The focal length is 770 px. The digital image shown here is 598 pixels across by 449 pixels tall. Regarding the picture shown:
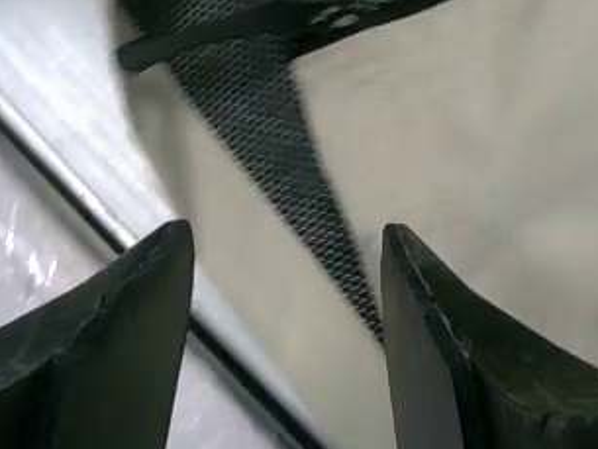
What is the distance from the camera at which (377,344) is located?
219 millimetres

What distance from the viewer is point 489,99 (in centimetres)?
21.1

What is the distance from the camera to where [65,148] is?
0.750 ft

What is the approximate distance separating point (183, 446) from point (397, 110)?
0.368ft

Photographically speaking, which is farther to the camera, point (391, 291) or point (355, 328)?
point (355, 328)

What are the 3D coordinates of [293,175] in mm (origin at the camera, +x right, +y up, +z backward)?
(-2, 14, -220)

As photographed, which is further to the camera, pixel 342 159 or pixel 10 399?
pixel 342 159

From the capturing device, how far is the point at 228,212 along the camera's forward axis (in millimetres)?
223

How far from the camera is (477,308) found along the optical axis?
4.00 inches

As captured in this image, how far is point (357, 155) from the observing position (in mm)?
216

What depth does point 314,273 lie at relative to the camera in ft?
0.72

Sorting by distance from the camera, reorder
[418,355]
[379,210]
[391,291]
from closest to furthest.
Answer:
[418,355], [391,291], [379,210]

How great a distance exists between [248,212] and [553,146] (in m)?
0.09

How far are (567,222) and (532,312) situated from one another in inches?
1.04

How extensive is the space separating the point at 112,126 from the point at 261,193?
4.9 centimetres

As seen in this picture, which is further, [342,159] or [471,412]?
[342,159]

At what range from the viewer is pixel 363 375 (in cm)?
22.0

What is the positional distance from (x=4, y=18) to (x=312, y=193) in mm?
108

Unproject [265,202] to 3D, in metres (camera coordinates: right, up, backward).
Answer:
(-0.009, 0.006, -0.222)

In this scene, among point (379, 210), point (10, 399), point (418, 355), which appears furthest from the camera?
point (379, 210)

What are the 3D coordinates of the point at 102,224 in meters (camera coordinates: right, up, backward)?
(-0.057, 0.000, -0.228)

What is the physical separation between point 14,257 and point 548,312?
153 millimetres

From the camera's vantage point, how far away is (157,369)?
0.398 ft
